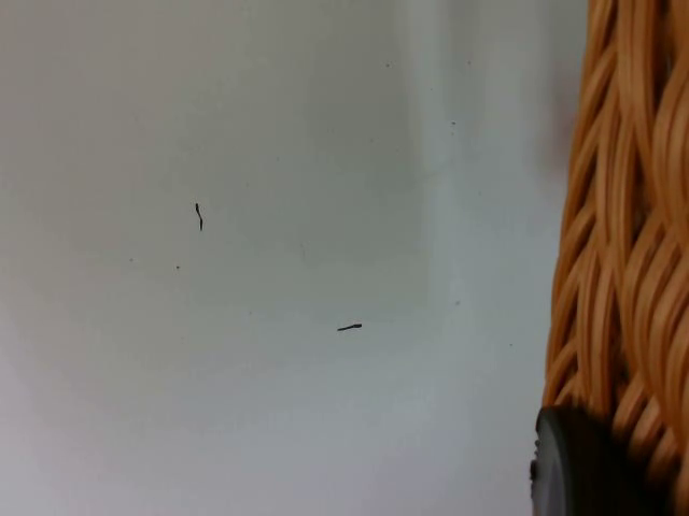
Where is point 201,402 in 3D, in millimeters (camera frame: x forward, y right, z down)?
(339, -75, 68)

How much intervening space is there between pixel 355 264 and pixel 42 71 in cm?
17.6

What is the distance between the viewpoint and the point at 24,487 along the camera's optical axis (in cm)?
31.4

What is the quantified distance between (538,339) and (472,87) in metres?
0.157

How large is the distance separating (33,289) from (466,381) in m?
0.239

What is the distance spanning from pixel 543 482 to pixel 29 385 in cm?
26.6

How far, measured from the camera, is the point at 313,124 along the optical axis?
1.120ft

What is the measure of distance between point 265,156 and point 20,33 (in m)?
0.119

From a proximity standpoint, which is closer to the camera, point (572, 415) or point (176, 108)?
point (572, 415)

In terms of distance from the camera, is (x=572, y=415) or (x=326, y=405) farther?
(x=326, y=405)

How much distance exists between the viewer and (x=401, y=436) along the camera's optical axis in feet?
1.258

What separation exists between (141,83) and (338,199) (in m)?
0.112

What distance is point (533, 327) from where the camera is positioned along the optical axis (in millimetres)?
407

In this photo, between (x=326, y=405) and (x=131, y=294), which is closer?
(x=131, y=294)

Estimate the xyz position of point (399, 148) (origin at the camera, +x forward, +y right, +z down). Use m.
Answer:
(0.360, 0.028, -0.066)

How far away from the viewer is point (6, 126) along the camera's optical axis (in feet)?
0.963

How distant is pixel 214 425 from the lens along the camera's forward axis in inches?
13.51

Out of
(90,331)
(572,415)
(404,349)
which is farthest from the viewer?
(404,349)

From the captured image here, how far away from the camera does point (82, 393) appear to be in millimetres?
318

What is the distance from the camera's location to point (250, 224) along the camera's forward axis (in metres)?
0.336

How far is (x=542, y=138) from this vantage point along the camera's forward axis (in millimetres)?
392

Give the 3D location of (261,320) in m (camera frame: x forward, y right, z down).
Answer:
(0.345, -0.046, 0.027)

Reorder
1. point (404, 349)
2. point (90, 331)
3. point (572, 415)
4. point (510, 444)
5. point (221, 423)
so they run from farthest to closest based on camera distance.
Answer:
point (510, 444)
point (404, 349)
point (221, 423)
point (90, 331)
point (572, 415)
